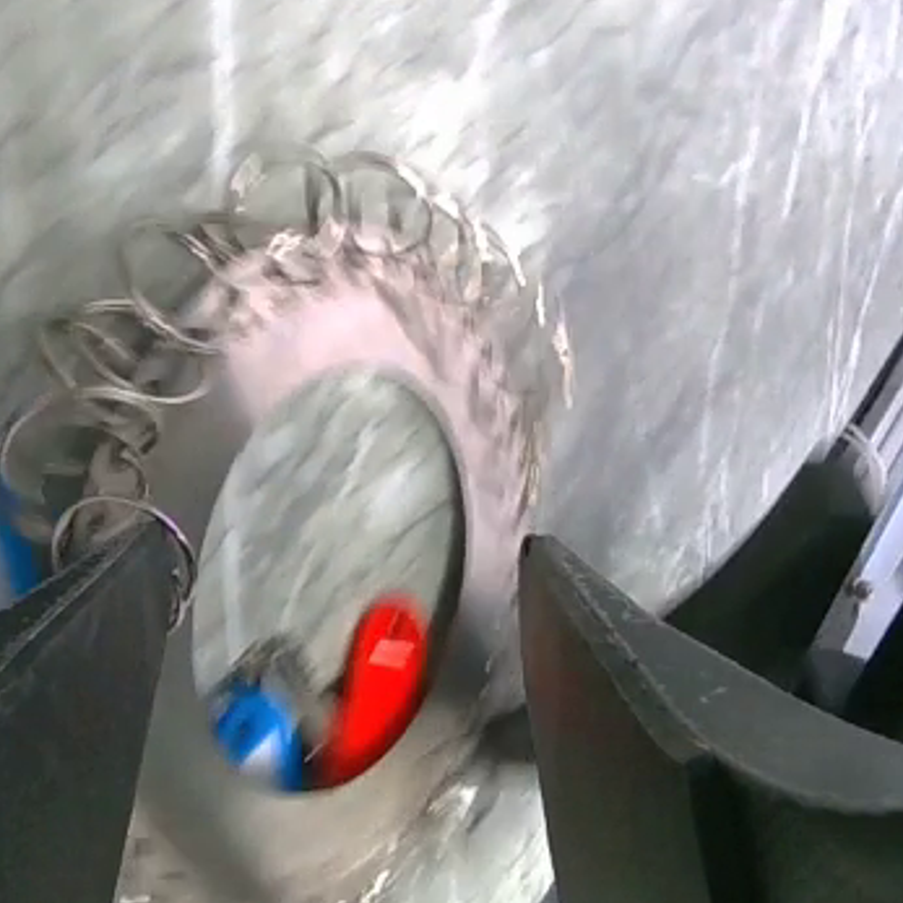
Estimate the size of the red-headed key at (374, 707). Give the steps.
Actual size: about 4.2 cm
Edges: (352, 778), (408, 599)
Size in the image = sqrt((408 - 352)^2 + (778 - 599)^2) = 188 px
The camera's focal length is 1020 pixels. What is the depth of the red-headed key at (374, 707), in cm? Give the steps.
Distance = focal length * actual size / size in the image = 1020 * 4.2 / 188 = 22.8 cm
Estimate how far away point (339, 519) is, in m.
0.215
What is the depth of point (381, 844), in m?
0.244
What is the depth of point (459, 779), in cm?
27.0
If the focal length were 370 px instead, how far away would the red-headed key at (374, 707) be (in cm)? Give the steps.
Distance = focal length * actual size / size in the image = 370 * 4.2 / 188 = 8.3 cm
